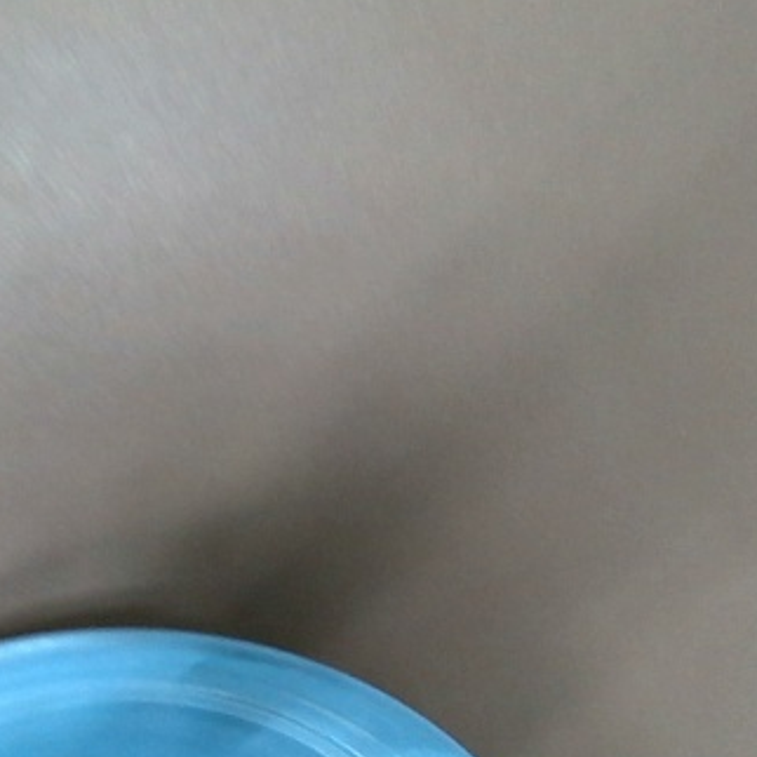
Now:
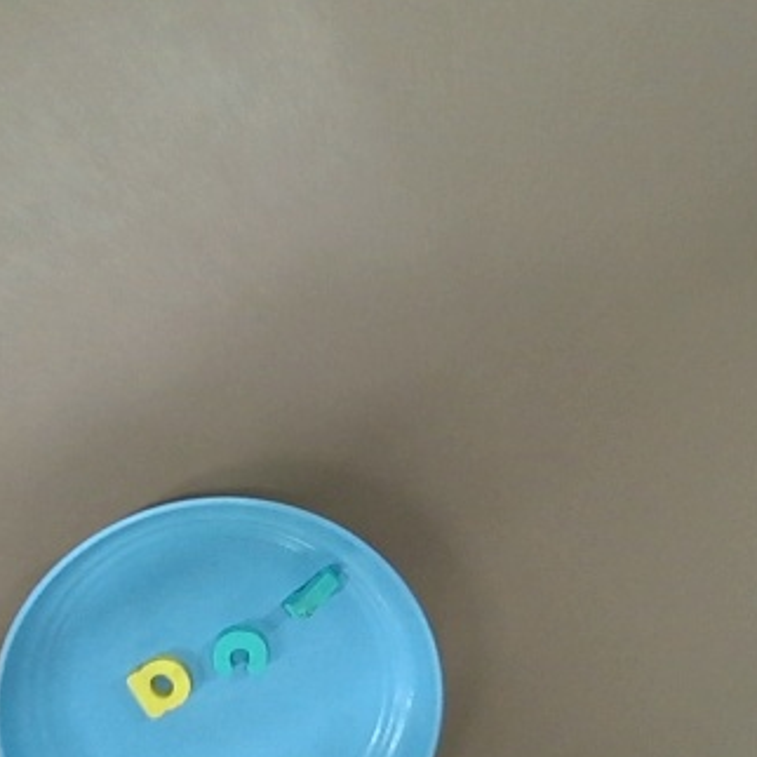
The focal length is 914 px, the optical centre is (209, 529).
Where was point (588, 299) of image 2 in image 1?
[736, 63]
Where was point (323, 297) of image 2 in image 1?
[162, 150]
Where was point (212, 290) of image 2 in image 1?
out of view
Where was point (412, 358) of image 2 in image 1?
[385, 255]
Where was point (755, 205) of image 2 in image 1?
out of view
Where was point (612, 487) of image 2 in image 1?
out of view
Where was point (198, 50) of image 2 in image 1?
out of view
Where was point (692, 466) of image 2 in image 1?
out of view
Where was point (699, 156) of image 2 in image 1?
out of view
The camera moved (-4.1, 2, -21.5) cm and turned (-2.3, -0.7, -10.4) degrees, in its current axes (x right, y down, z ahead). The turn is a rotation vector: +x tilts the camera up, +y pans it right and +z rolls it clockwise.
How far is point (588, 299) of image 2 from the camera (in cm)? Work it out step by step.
Match in image 1: (736, 63)
Lens distortion: small
Corrected for the turn = (736, 63) rotated by (2.3, 0.7, 10.4) degrees = (843, 120)
Parallax in x = 843 - 588 = 255 px
Pixels from centre = 843 - 209 = 634 px
Depth = (focal length * move right - pixels from centre * move ahead) / parallax = (914 * (-4.1) - 634 * (-21.5)) / 255 = (-3747.4 - (-13631)) / 255 = 9883.6 / 255 = 38.8 cm
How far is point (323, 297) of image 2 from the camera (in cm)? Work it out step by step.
Match in image 1: (162, 150)
Lens distortion: small
Corrected for the turn = (162, 150) rotated by (2.3, 0.7, 10.4) degrees = (246, 105)
Parallax in y = 105 - 297 = -192 px
Pixels from centre = 105 - 529 = -424 px
Depth = (focal length * move down - pixels from centre * move ahead) / parallax = (914 * 2 - (-424) * (-21.5)) / (-192) = (1828 - 9116) / (-192) = -7288 / (-192) = 38.0 cm
